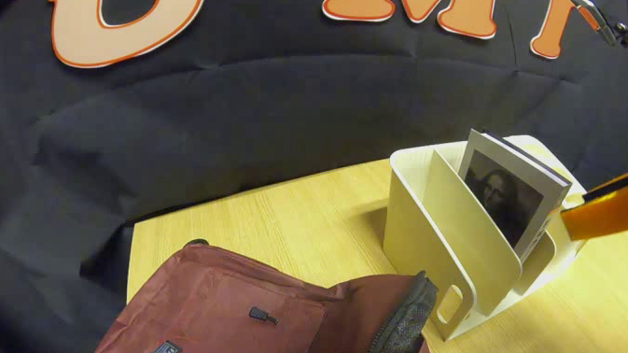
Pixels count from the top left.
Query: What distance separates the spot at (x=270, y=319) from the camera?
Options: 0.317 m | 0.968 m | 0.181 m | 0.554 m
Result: 0.317 m
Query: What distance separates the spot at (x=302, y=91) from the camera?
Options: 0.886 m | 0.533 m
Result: 0.533 m
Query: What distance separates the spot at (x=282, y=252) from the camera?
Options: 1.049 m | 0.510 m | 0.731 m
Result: 0.510 m
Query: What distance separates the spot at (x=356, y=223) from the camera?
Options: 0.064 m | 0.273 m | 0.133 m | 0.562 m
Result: 0.562 m
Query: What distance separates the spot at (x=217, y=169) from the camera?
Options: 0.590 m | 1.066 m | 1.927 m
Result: 0.590 m
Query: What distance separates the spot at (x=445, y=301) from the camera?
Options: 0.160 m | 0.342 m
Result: 0.342 m
